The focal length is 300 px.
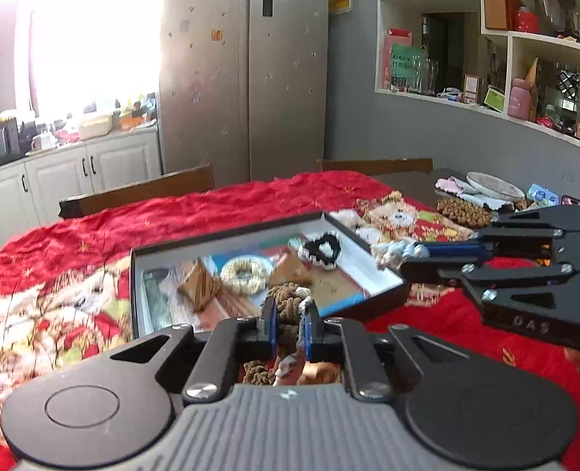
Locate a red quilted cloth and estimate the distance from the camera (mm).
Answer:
[222,203], 618 mm

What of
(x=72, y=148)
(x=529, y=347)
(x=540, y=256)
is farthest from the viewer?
(x=72, y=148)

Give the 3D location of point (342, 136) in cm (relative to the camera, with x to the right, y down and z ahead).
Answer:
(30.3, -56.3, 160.6)

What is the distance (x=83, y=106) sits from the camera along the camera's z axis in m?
1.576

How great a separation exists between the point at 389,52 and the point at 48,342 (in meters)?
1.549

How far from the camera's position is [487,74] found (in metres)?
1.608

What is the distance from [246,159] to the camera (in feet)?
4.958

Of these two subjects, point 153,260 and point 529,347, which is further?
point 153,260

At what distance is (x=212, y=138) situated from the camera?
4.541ft

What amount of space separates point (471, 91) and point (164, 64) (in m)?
1.343

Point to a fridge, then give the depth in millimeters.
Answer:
[245, 77], 1310 millimeters

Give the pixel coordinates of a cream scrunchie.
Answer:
(245,275)

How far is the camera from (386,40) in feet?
3.756

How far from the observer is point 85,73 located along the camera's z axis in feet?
4.885

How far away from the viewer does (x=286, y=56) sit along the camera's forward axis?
133.9 cm

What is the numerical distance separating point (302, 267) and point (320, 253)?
5.0 centimetres

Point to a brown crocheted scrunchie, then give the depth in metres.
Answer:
[287, 299], 0.145 metres

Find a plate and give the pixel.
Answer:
(491, 184)

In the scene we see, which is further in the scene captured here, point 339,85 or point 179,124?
point 339,85

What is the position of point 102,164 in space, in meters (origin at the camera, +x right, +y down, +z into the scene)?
(-1.115, -0.421, 1.470)

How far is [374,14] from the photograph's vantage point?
3.735ft

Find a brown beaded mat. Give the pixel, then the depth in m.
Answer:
[461, 212], 0.632 m

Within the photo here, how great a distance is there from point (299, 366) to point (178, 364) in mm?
69
